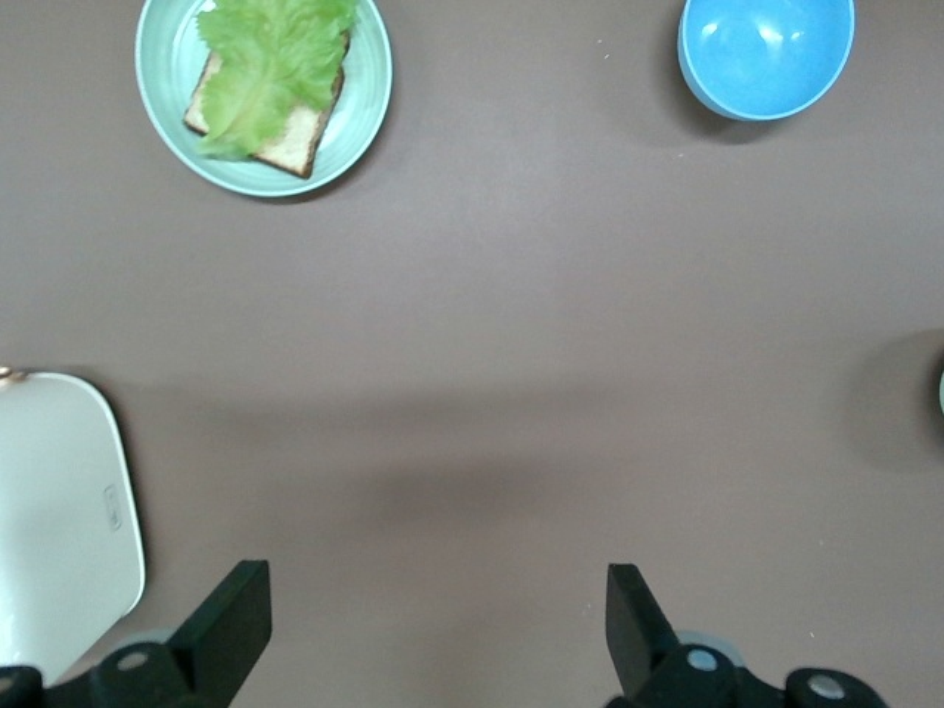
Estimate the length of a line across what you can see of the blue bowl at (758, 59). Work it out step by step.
Actual span ≈ 12.9 cm
Edge pixels: (679, 60), (845, 60)
Apparent span = 845 - 679 = 166 px
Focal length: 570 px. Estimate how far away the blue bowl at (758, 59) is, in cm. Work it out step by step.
Distance from the camera = focal length · actual span / apparent span = 570 · 12.9 / 166 = 44.3 cm
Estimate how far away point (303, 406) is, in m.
0.513
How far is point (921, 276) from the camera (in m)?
0.514
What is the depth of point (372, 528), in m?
0.533
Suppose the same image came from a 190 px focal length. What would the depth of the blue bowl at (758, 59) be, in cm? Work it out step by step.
Distance from the camera = focal length · actual span / apparent span = 190 · 12.9 / 166 = 14.8 cm
